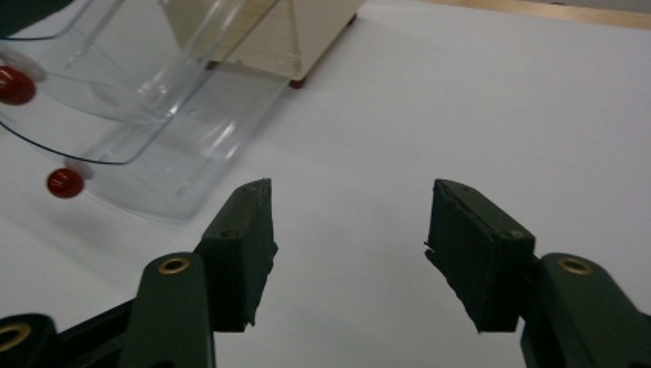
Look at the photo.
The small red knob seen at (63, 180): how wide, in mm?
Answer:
17
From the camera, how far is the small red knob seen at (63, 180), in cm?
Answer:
18.7
